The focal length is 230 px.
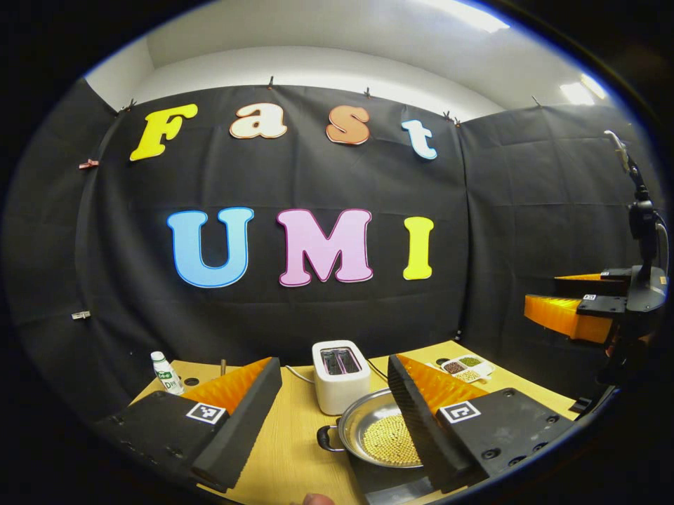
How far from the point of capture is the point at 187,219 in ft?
2.22

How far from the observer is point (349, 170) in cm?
85.5

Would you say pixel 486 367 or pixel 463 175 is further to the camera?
pixel 463 175

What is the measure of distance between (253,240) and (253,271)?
0.401ft

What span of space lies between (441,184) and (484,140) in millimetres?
447

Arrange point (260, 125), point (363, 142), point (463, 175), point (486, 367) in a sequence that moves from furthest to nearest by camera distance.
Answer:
1. point (463, 175)
2. point (363, 142)
3. point (260, 125)
4. point (486, 367)

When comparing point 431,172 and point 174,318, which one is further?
point 431,172

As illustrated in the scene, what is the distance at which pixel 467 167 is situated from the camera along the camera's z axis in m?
1.03

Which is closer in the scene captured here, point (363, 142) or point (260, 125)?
point (260, 125)

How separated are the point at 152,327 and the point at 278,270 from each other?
601 millimetres

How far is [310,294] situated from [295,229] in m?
0.28

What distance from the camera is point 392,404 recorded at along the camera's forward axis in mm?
354

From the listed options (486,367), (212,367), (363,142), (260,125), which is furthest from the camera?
(363,142)

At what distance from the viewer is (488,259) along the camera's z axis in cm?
93.2

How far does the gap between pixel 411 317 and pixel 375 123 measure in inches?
41.02

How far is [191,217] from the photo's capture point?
2.231ft

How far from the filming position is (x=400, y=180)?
921mm

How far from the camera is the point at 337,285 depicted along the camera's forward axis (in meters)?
0.84

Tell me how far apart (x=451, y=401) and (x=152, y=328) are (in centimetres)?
98.2

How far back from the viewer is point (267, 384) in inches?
4.18

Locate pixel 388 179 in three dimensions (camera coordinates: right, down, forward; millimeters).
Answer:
(223, -359, 903)

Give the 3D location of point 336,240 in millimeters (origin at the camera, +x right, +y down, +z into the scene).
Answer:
(-1, -49, 839)

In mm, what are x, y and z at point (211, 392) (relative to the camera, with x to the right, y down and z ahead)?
(-63, 80, 79)
